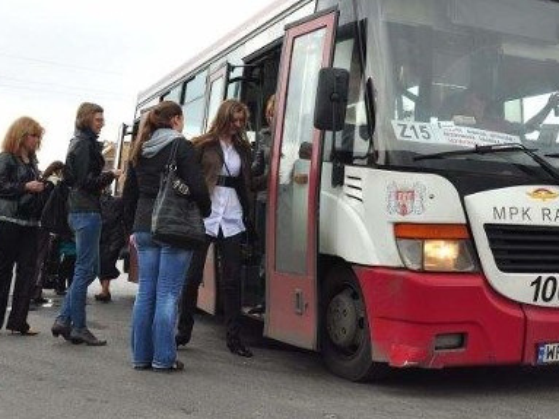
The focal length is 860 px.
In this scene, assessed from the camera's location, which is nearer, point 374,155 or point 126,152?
point 374,155

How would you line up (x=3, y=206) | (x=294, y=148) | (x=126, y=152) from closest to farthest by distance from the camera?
(x=294, y=148) → (x=3, y=206) → (x=126, y=152)

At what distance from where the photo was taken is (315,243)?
233 inches

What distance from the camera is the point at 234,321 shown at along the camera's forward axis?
6.99 m

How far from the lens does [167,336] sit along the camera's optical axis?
240 inches

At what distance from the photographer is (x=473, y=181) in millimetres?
5256

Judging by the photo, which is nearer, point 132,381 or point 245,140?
point 132,381

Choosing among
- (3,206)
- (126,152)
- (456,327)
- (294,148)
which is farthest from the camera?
(126,152)

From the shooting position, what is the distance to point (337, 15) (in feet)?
19.5

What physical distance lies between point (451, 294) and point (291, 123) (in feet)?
6.64

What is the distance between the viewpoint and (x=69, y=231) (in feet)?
24.7

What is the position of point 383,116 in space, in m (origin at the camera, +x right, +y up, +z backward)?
(0.65, 0.59, -5.40)

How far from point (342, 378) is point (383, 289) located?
3.14ft

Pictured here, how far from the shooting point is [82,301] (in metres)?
7.30

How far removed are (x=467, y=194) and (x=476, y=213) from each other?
13 centimetres

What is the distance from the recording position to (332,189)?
578 centimetres

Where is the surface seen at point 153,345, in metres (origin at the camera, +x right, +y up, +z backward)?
(-0.90, -0.97, -6.25)

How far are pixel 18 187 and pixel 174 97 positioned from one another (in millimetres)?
3867

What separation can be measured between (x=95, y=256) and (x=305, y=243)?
6.64ft

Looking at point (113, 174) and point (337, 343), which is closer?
point (337, 343)

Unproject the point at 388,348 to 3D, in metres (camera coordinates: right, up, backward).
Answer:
(0.67, -0.85, -5.31)

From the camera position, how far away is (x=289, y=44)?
6.73 meters

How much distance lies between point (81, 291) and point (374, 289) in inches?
113
